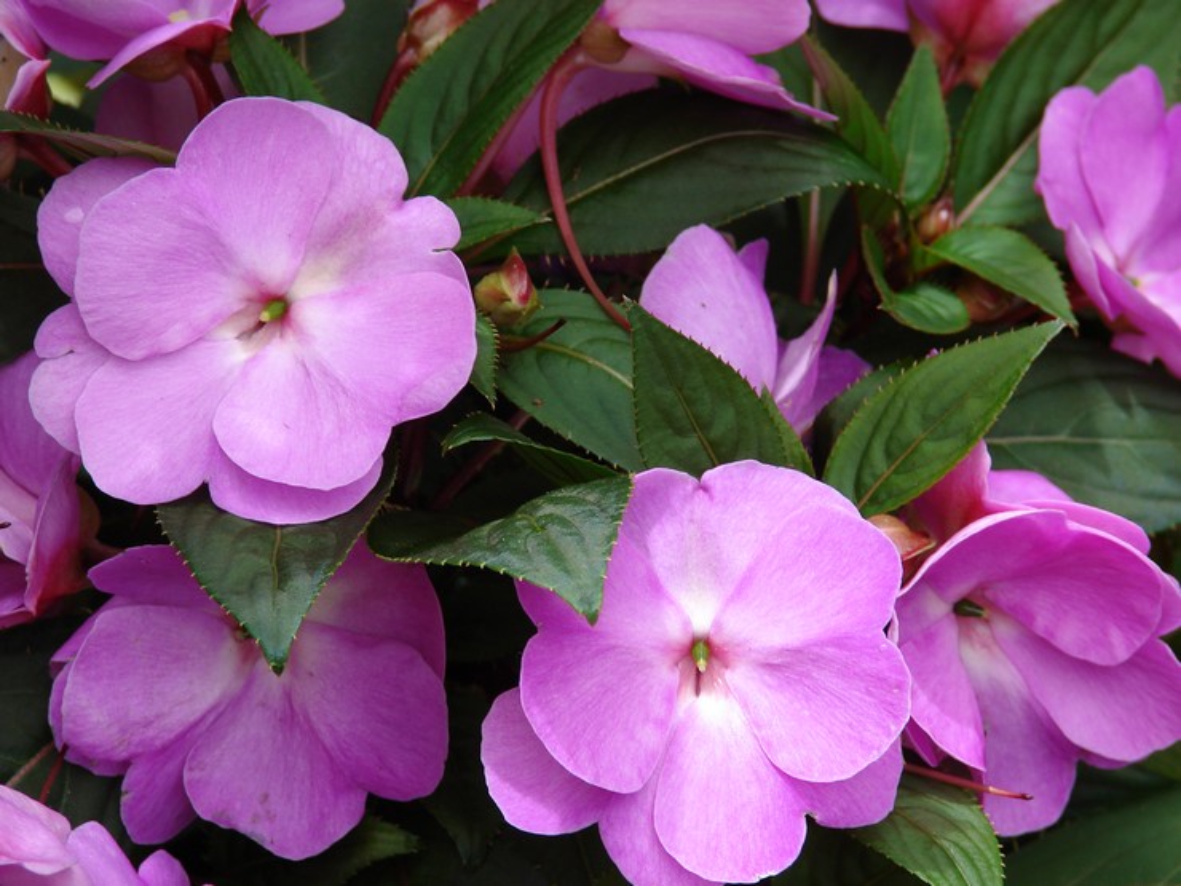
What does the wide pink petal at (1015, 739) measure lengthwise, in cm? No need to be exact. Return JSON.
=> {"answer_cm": 3}
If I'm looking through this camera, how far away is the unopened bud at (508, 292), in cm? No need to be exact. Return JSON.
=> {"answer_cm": 29}
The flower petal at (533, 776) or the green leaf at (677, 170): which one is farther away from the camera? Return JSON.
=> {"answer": "green leaf"}
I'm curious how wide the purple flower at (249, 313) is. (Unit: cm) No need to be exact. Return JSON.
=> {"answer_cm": 6}
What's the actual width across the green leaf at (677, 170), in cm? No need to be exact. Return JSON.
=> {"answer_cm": 2}
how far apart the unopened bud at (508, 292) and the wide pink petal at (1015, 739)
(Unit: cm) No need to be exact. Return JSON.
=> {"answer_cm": 10}
